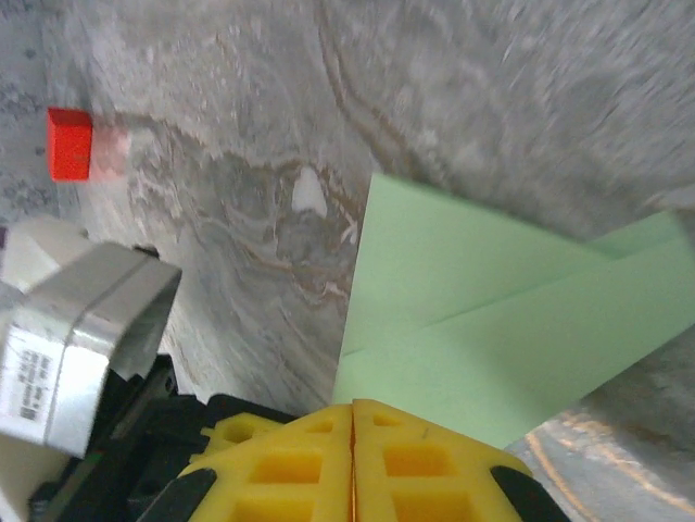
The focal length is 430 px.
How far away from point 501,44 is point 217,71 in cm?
14.7

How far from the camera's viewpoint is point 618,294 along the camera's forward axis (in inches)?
3.44

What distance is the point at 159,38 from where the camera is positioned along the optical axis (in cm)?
24.9

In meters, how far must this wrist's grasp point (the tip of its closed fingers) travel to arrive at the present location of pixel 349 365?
0.060

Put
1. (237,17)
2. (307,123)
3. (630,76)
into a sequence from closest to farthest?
(630,76) < (307,123) < (237,17)

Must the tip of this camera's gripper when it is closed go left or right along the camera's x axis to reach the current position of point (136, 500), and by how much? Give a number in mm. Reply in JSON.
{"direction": "left", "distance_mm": 62}

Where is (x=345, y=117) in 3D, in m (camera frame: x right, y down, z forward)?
(-0.001, -0.048, 0.142)

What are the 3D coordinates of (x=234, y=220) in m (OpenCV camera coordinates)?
(-0.056, -0.020, 0.206)

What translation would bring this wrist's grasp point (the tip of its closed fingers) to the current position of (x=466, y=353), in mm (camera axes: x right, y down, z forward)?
(31, -10, 22)

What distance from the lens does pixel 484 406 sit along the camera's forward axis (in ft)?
0.367

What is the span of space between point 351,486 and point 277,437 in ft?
0.057

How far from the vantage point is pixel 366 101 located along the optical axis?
0.134 m

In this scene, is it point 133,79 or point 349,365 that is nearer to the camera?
point 349,365

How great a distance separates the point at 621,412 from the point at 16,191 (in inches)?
26.05

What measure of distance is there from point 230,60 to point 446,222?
13.7cm

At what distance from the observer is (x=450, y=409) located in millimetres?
121

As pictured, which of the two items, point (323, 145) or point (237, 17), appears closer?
point (323, 145)

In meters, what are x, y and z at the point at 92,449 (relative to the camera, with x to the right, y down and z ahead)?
(-0.080, 0.059, 0.132)

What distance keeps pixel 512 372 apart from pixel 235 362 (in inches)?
6.12

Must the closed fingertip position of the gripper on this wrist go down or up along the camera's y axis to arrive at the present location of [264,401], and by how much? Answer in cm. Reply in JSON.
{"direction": "down", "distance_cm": 3.2}

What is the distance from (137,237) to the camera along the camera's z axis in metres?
0.320

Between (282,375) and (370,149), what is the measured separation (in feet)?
0.354

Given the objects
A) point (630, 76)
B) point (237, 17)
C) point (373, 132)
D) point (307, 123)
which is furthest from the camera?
point (237, 17)

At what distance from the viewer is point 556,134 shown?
0.307 ft

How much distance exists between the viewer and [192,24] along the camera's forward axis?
8.50 inches

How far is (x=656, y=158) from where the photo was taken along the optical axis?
81mm

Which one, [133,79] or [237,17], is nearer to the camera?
[237,17]
